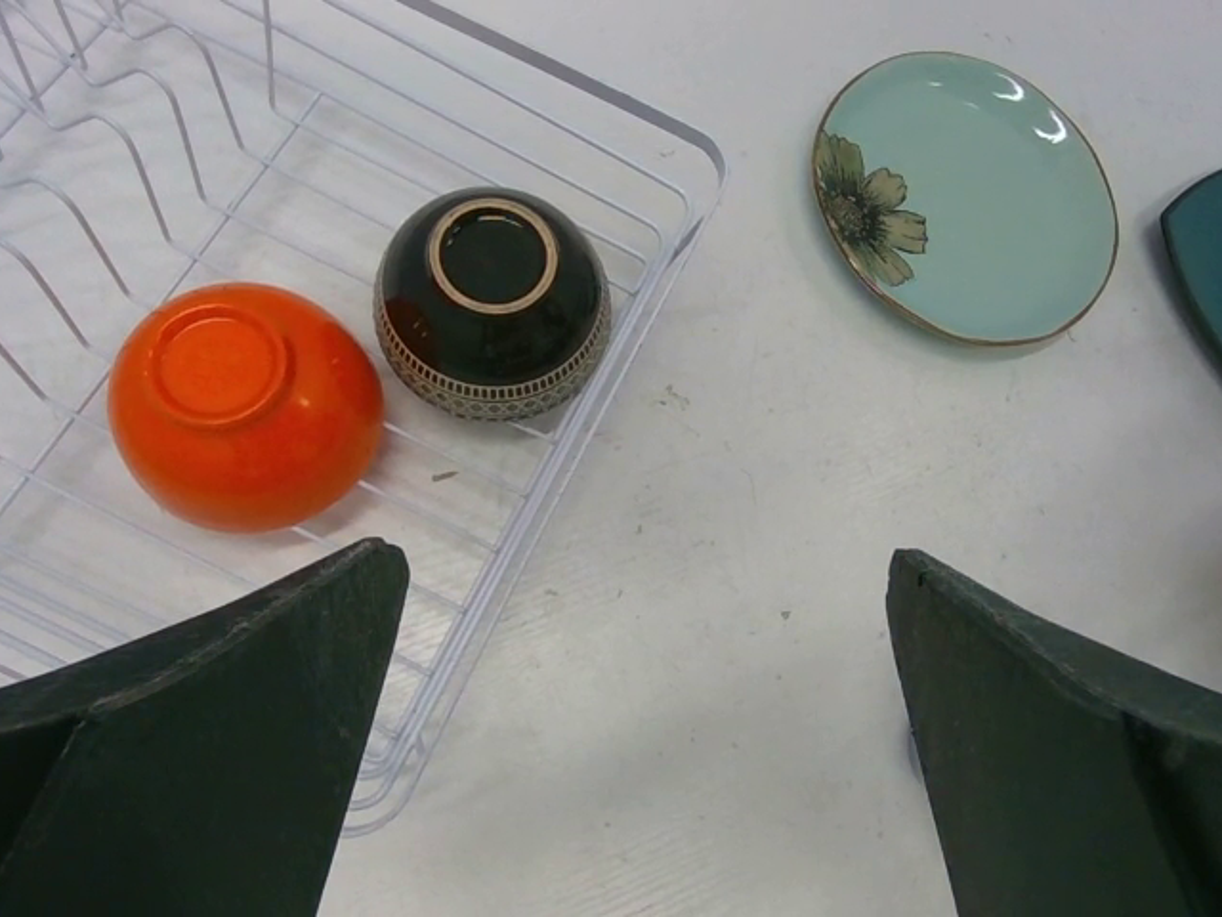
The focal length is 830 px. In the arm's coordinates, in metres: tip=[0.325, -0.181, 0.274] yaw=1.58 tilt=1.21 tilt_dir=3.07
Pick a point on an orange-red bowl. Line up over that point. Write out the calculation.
Orange-red bowl: pixel (243, 390)
Going straight down, the gripper lands at: (548, 671)
Offset right in the image ≈ -0.127 m
Offset up in the image ≈ 0.095 m
Image right, in the arm's axes = (cos(yaw), sin(yaw)) = (cos(1.58), sin(1.58)) = (-0.009, 1.000)
Image up, in the arm's axes = (-sin(yaw), cos(yaw)) = (-1.000, -0.009)
Move = offset right * image right + offset up * image up = -0.127 * (-0.009, 1.000) + 0.095 * (-1.000, -0.009) = (-0.094, -0.128) m
Target = tip + move = (0.325, -0.181) + (-0.094, -0.128) = (0.231, -0.309) m
Distance to move = sqrt((-0.094)^2 + (-0.128)^2) = 0.159 m
Lined up already (within 0.02 m)? 0.159 >= 0.02, so no
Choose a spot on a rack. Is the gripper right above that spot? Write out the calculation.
Rack: pixel (130, 151)
Going straight down, the gripper lands at: (548, 671)
Offset right in the image ≈ -0.226 m
Offset up in the image ≈ 0.249 m
Image right, in the arm's axes = (cos(yaw), sin(yaw)) = (cos(1.58), sin(1.58)) = (-0.009, 1.000)
Image up, in the arm's axes = (-sin(yaw), cos(yaw)) = (-1.000, -0.009)
Move = offset right * image right + offset up * image up = -0.226 * (-0.009, 1.000) + 0.249 * (-1.000, -0.009) = (-0.247, -0.228) m
Target = tip + move = (0.325, -0.181) + (-0.247, -0.228) = (0.078, -0.409) m
Distance to move = sqrt((-0.247)^2 + (-0.228)^2) = 0.336 m
Lined up (within 0.02 m)? 0.336 >= 0.02, so no
